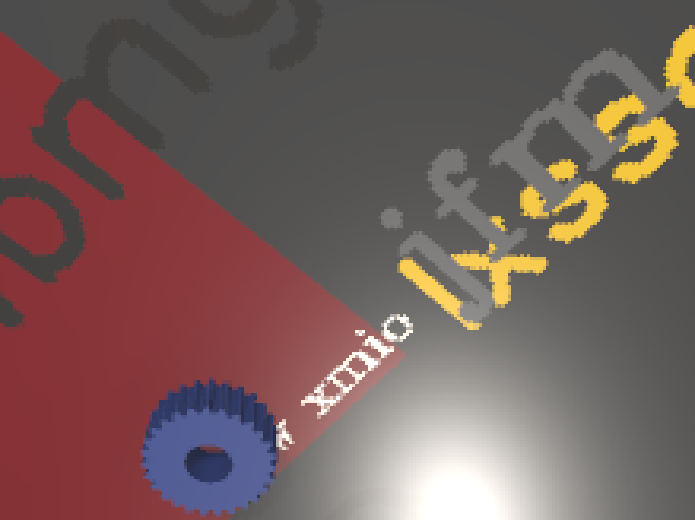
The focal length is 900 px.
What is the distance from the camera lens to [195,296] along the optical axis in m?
0.156

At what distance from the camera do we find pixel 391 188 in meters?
0.149

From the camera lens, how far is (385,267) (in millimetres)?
155

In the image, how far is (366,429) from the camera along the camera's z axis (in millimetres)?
169

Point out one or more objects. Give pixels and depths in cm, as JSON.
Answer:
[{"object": "gear", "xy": [211, 470], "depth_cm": 16.5}]
